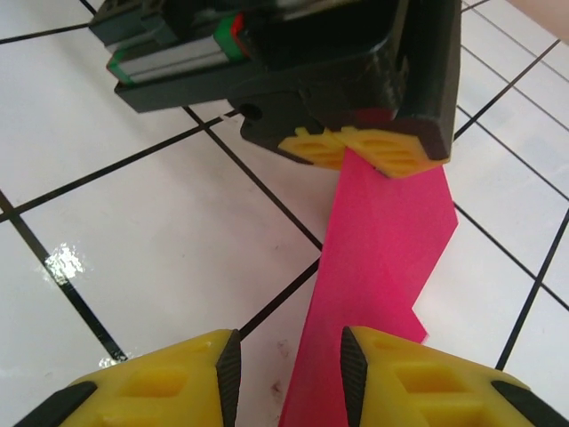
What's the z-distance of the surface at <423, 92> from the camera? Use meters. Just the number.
0.08
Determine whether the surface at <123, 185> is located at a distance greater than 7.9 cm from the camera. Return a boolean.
True
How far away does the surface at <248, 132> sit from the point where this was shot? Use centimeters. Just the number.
10
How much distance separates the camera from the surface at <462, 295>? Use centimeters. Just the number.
19
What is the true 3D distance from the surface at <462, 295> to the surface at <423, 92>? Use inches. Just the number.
6
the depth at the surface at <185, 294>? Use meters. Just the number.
0.15
